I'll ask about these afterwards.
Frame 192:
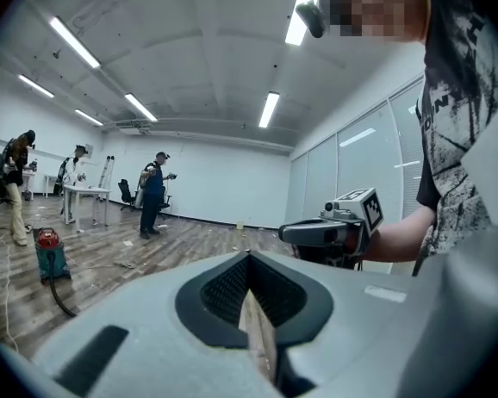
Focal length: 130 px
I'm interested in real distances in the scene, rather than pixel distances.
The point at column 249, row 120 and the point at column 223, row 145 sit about 1.2m from each other.
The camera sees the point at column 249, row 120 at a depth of 4.0m.
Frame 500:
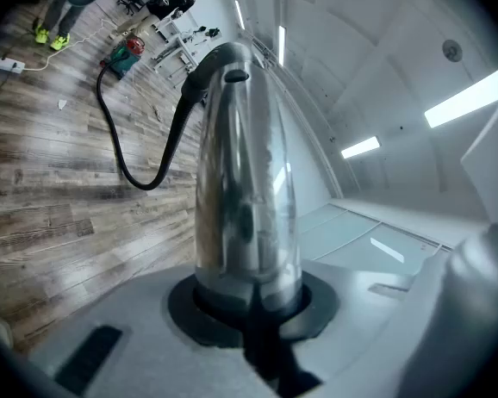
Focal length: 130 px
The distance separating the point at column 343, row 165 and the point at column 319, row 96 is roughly 2.4m.
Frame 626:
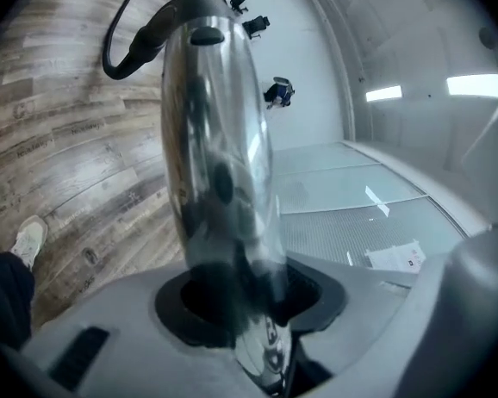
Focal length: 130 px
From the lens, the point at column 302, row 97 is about 3.2m away.
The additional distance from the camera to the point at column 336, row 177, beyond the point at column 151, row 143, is 1.1m.
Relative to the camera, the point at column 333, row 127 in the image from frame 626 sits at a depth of 3.5m.
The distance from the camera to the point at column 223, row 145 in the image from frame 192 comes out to 4.1m.
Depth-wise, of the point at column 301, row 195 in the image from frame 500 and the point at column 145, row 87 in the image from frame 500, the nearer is the point at column 145, row 87 in the image from frame 500.
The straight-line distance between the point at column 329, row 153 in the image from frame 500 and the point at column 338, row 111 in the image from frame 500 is 1.3m.
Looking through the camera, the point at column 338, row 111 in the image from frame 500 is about 2.9m away.
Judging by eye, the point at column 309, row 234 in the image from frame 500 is 2.7m from the camera.
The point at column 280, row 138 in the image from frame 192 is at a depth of 4.0m.
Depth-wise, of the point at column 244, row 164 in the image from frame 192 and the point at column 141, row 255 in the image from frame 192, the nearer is the point at column 141, row 255 in the image from frame 192.
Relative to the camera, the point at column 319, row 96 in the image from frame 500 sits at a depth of 3.2m.
